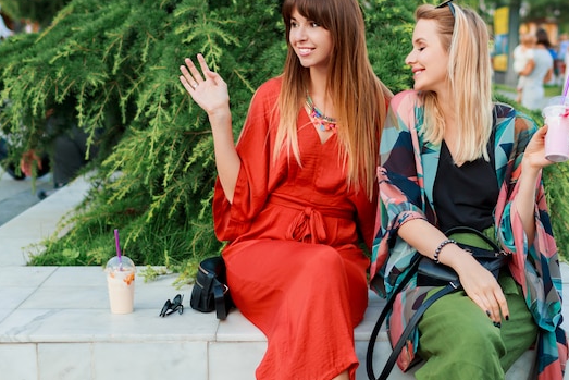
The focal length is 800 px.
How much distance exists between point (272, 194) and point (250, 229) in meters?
0.17

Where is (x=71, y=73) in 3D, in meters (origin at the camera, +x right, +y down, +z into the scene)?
(-1.16, -0.64, 4.37)

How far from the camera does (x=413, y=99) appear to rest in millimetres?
2968

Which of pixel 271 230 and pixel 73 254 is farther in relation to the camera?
pixel 73 254

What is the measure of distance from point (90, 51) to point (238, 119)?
1.05 meters

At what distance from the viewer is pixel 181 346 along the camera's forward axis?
2942mm

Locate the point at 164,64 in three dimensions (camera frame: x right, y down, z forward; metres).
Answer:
(-0.62, -0.65, 4.13)

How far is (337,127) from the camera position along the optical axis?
309 cm

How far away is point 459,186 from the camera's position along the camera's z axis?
2894mm

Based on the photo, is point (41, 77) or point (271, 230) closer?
point (271, 230)

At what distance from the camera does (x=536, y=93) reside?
409 inches

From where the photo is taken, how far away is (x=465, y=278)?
265 cm

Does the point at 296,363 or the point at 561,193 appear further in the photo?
the point at 561,193

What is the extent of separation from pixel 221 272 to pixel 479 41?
1.32 meters

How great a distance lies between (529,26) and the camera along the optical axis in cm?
2612

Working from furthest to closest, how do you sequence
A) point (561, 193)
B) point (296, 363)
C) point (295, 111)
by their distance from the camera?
point (561, 193) → point (295, 111) → point (296, 363)

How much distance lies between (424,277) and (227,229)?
86 centimetres

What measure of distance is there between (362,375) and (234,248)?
2.30 ft

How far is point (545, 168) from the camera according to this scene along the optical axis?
3977 mm

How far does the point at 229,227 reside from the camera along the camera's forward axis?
3239 millimetres

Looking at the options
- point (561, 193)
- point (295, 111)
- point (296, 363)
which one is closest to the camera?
point (296, 363)

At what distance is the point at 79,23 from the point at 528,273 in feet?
10.6

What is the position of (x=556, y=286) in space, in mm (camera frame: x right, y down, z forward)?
(968, 345, 2831)
